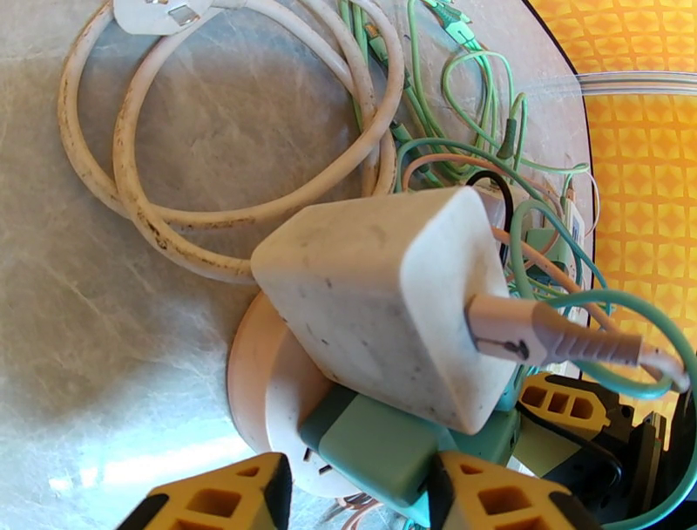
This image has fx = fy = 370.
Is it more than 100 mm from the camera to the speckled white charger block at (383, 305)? No.
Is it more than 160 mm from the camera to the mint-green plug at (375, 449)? No.
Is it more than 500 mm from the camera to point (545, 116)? No.
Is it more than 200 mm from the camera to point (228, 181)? No.
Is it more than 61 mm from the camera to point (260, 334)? Yes.
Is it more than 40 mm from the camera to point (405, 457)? Yes.
